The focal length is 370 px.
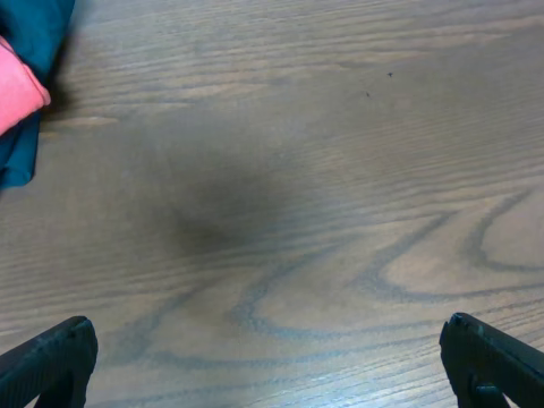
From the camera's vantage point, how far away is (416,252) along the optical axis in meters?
0.320

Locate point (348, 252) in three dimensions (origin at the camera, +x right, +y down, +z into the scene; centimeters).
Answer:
(6.6, 4.2, 32.0)

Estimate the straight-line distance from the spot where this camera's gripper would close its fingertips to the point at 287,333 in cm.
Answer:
21.1

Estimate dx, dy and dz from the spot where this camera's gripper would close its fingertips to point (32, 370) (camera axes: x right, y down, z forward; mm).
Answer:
(-45, -2, -24)

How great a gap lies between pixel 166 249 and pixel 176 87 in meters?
0.175

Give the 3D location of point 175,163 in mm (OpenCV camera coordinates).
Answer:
(-93, -39, 352)

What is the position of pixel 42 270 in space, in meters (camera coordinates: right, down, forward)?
(-0.196, 0.057, 0.311)

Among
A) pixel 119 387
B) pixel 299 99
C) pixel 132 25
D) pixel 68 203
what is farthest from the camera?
pixel 132 25

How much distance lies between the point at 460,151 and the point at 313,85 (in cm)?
16.2

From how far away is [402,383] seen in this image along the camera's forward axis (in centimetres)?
28.1

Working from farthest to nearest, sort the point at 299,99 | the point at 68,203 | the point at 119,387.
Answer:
1. the point at 299,99
2. the point at 68,203
3. the point at 119,387

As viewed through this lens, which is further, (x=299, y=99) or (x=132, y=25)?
(x=132, y=25)

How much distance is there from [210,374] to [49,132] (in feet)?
0.919

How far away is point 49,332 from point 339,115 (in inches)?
13.35

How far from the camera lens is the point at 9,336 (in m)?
0.291

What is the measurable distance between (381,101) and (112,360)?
1.130 feet

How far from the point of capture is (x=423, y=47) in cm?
41.2

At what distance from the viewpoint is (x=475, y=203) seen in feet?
1.112

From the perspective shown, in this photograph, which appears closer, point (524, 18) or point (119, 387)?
point (119, 387)

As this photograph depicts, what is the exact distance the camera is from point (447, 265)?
12.45 inches

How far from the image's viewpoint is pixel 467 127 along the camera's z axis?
0.371 meters

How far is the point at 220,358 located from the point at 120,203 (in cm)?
16.4

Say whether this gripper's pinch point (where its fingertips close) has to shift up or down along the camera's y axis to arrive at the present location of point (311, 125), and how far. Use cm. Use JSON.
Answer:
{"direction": "up", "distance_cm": 11.3}

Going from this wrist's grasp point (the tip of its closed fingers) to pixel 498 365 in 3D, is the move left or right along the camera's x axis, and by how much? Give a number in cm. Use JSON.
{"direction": "right", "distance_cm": 4.7}

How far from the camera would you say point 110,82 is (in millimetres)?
388

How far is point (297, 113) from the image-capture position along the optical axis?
1.230ft

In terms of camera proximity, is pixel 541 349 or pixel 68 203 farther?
pixel 68 203
